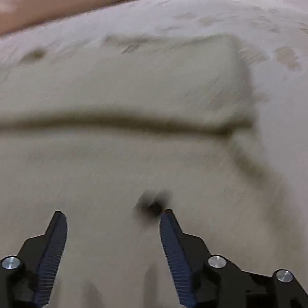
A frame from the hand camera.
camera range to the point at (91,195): 7 in
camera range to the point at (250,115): 8 in
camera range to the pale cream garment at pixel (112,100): 10 in
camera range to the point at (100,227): 6 in
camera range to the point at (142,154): 7 in
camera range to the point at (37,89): 12 in
